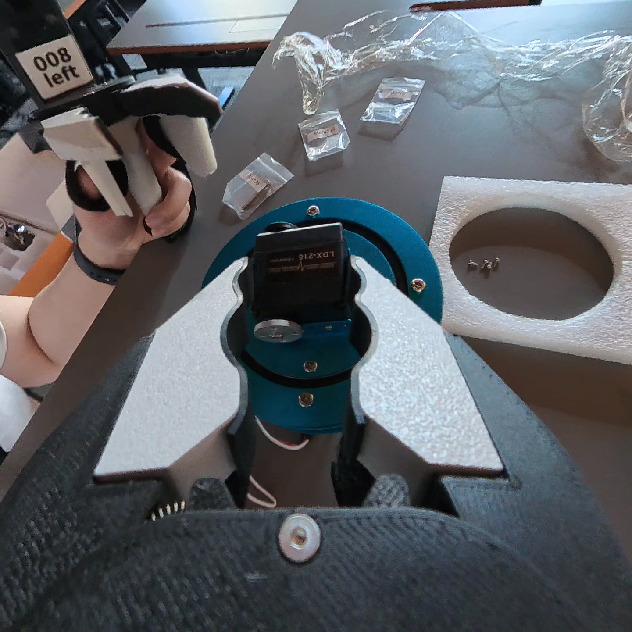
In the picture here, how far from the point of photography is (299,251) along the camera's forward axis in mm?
148

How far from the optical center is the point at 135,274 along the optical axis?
0.298 meters

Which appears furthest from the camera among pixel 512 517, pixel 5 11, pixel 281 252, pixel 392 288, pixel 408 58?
pixel 408 58

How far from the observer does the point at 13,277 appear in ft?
3.019

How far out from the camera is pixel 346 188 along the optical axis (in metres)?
0.289

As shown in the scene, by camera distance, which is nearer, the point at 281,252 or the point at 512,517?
the point at 512,517

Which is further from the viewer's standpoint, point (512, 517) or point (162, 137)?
point (162, 137)

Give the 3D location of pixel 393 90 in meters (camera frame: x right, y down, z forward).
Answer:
(0.073, -0.215, 0.322)

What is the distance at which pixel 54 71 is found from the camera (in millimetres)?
230

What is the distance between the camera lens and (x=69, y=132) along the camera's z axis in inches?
6.41

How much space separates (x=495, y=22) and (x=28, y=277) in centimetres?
109.4

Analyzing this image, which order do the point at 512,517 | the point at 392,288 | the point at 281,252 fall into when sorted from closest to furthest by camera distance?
1. the point at 512,517
2. the point at 392,288
3. the point at 281,252

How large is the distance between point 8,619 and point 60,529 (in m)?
0.011

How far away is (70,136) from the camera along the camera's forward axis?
0.163 m

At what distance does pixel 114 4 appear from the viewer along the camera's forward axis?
2.125 meters

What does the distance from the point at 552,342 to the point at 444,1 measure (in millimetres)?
395

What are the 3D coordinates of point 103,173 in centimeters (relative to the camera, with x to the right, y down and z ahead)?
(-11.6, -7.9, 18.4)

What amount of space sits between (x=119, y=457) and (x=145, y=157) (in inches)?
9.70

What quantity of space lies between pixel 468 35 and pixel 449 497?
0.408m

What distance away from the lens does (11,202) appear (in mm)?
1028

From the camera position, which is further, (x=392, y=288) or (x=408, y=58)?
(x=408, y=58)

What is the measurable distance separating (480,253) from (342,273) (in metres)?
0.146

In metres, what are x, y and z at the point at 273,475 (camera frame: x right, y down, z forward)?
(-0.025, 0.092, 0.214)
